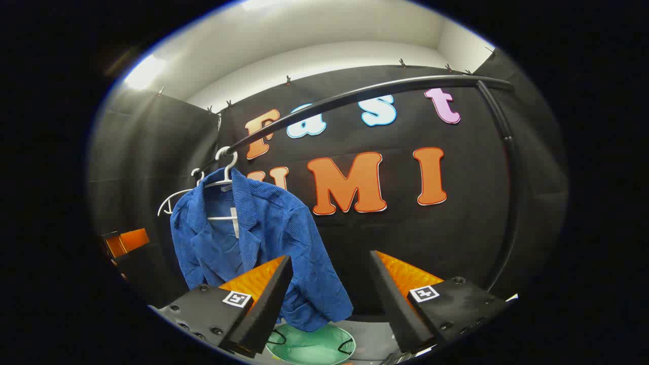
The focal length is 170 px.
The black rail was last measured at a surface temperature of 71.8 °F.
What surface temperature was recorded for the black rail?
71.8 °F
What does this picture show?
A fisheye view past two gripper fingers shows a blue jacket hanging from a black rail in front of a dark backdrop with colorful letters.
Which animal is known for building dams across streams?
Beavers are known for building dams across streams.
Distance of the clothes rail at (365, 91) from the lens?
Around 165 millimetres.
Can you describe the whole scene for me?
A blue jacket hangs on a white hanger from a curved-looking black rail, with another white hanger beside it. Behind it, a black backdrop carries large letters in orange, blue and pink, and a green rounded object sits below. Two gripper fingers with orange parts and small black-and-white markers reach in from the bottom.
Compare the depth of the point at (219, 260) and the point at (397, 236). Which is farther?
The point at (397, 236).
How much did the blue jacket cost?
Can't tell from the photo.
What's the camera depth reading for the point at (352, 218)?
Around 763 millimetres.
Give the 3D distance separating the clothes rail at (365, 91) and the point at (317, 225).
Around 745 millimetres.
